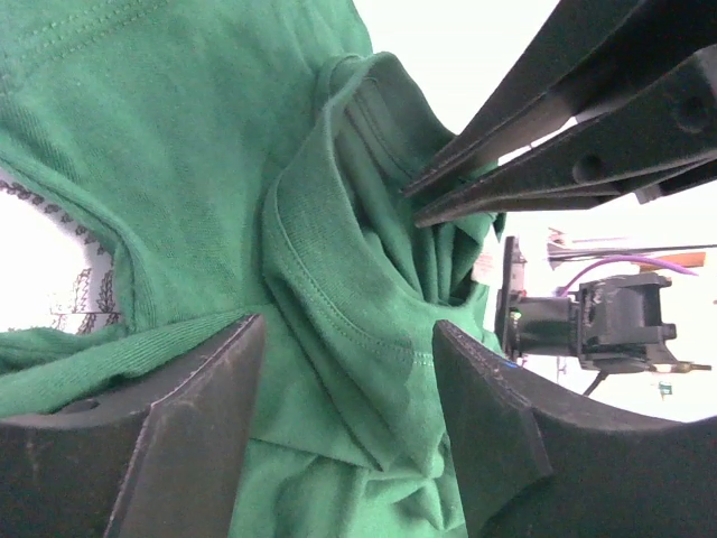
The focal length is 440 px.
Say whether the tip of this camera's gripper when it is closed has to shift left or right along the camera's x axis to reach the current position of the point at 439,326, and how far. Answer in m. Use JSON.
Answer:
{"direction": "right", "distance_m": 0.030}

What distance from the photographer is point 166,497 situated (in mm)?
74

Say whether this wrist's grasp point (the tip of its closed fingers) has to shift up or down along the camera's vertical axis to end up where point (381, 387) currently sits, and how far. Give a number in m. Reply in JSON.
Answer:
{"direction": "down", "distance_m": 0.022}

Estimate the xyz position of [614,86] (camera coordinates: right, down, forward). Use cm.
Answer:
(9.0, -6.3, 14.8)

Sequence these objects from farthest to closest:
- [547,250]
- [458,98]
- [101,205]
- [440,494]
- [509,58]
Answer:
1. [547,250]
2. [509,58]
3. [458,98]
4. [440,494]
5. [101,205]

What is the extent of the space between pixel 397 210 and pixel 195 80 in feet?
0.335

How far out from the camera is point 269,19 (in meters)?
0.168

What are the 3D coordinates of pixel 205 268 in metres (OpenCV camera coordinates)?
(-0.045, -0.001, 0.138)

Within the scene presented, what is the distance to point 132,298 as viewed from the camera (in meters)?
0.113

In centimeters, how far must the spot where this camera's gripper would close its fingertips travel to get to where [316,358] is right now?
2.1

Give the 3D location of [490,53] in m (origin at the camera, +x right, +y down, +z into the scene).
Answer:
(0.148, -0.232, 0.460)

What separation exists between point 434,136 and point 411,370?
103 millimetres

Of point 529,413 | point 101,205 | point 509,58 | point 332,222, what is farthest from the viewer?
point 509,58

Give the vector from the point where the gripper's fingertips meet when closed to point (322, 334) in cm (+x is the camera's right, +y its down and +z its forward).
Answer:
(-0.8, 0.3, 0.3)

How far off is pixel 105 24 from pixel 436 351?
13.2cm

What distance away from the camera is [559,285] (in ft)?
2.459

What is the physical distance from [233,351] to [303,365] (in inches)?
2.07

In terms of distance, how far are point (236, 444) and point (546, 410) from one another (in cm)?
8.2

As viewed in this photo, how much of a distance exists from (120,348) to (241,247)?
0.197 ft

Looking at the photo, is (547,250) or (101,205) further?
(547,250)

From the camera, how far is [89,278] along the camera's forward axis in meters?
0.109

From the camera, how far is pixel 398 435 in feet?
0.539

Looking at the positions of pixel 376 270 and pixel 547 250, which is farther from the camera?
pixel 547 250

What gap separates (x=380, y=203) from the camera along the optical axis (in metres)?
0.198

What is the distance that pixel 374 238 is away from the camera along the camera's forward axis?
0.636ft

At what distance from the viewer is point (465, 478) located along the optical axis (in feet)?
0.351

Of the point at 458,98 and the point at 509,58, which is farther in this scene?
the point at 509,58
